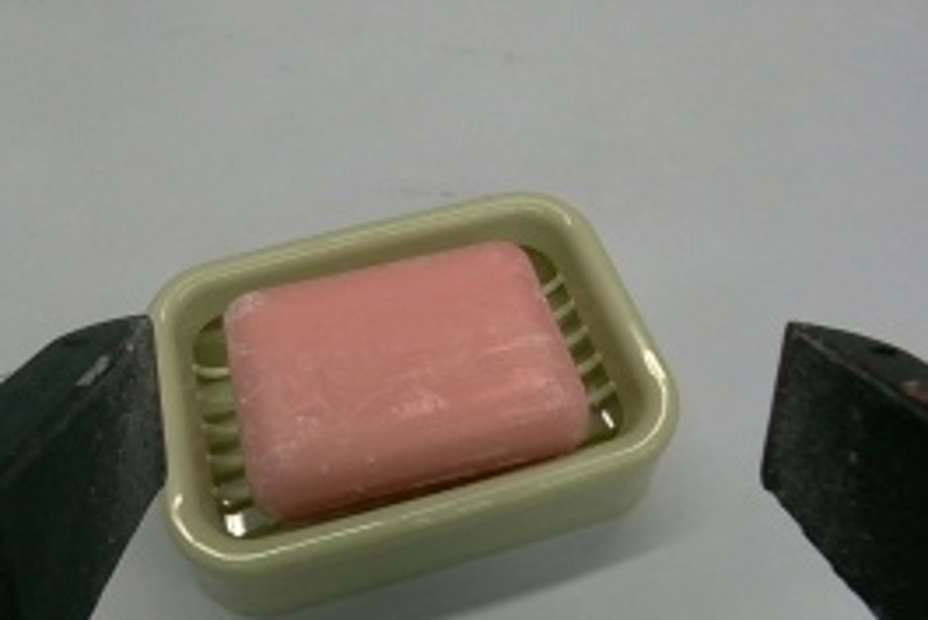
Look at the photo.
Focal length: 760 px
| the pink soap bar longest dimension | 74 millimeters. |
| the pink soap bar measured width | 53 millimeters. |
